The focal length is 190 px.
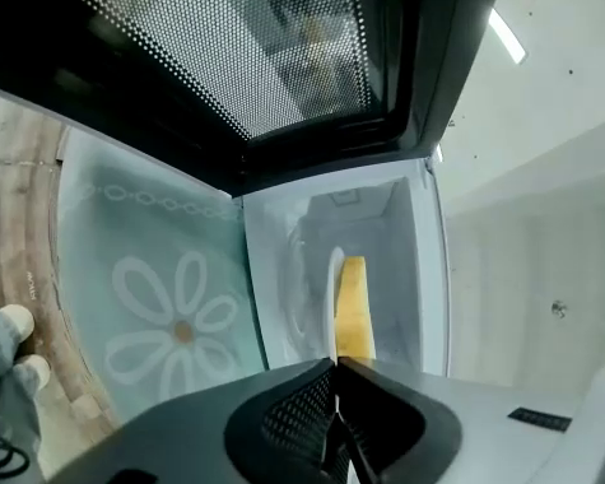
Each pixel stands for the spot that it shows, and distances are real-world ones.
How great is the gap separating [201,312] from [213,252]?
0.069m

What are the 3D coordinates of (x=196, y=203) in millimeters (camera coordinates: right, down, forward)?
(-118, -45, 206)

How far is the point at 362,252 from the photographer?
45.4cm

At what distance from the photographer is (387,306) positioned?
0.424m

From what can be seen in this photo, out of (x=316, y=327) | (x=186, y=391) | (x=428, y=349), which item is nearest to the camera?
(x=186, y=391)

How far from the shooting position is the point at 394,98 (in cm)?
11.3

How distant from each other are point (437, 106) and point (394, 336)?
42.0 cm

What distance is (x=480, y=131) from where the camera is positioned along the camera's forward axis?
7.581ft

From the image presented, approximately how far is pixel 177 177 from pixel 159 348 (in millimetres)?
162

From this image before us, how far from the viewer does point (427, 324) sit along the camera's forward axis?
0.171 metres

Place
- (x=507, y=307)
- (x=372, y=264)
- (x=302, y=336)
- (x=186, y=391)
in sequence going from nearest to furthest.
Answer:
(x=186, y=391) → (x=302, y=336) → (x=372, y=264) → (x=507, y=307)

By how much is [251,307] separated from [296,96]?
9.76 inches

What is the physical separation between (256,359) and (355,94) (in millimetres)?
316

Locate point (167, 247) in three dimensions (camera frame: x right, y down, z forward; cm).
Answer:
(-12.6, 0.2, 16.5)

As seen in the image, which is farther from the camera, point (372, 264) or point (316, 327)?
point (372, 264)

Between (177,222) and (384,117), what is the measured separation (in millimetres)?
208

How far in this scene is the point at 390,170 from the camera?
0.192 meters

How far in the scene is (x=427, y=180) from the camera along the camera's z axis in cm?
17.8

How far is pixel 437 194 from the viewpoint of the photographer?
17.4 cm

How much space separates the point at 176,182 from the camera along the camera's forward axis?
7.19 inches

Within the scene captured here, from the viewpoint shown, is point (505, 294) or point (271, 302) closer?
point (271, 302)

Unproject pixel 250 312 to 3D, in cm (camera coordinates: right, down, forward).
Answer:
(-7.5, 9.7, 25.6)

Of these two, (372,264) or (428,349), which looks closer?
(428,349)
